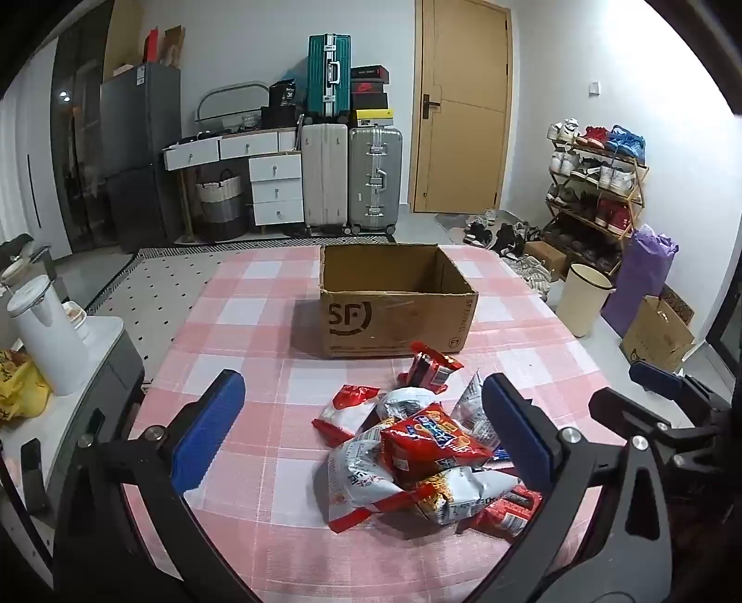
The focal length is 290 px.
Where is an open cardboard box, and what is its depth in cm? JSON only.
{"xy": [394, 300], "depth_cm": 34.5}
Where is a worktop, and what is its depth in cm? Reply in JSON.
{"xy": [240, 324], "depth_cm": 45.1}
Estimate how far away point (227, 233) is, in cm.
186.0
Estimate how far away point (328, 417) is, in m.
0.288
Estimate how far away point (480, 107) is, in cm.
201.6
